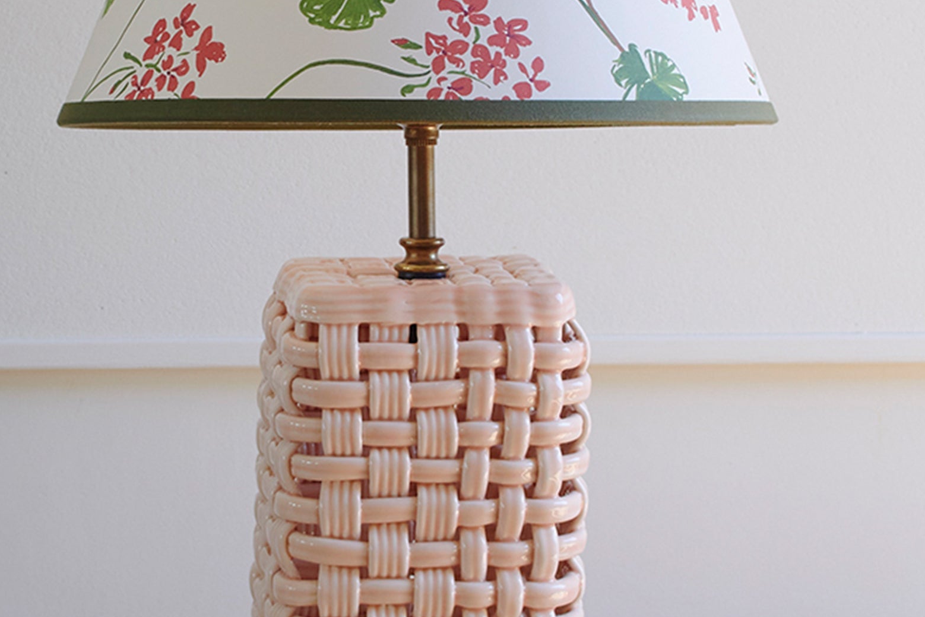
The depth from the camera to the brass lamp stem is 1.10 meters.
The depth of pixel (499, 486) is 1.04 meters.
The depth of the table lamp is 1.04 meters.
